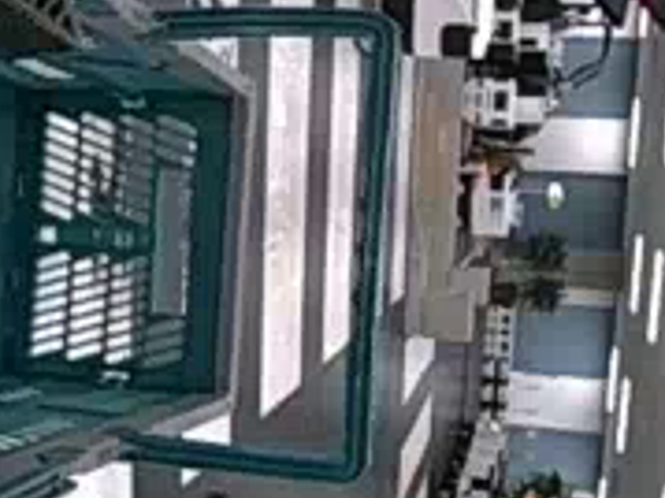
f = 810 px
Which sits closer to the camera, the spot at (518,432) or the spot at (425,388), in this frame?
spot at (425,388)
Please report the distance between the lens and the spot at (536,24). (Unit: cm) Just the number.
949
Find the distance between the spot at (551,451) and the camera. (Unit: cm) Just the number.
1146
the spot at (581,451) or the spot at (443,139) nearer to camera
spot at (443,139)
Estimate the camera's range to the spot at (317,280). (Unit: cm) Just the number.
401
